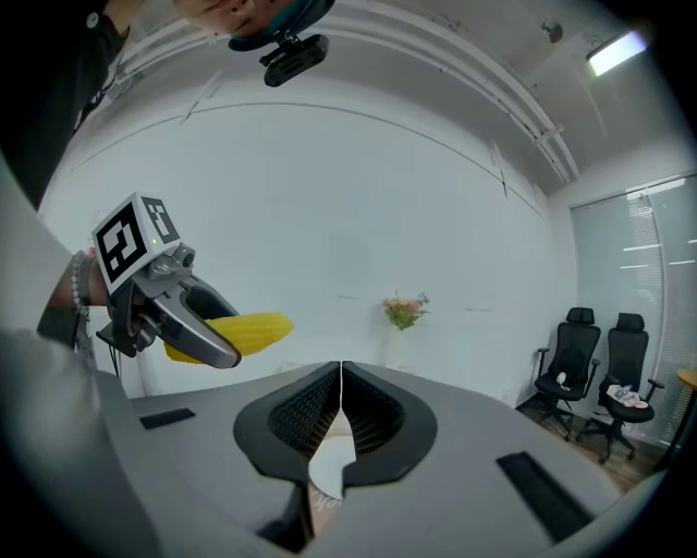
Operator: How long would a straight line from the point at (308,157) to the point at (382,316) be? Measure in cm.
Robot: 80.3 cm.
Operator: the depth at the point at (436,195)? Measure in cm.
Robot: 75.7 cm.
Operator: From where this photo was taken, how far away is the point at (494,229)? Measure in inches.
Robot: 32.8 in.
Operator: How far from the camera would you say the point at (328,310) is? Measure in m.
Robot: 0.662 m.
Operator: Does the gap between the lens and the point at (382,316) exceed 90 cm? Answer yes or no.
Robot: No.
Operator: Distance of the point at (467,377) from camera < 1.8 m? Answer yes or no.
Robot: Yes.
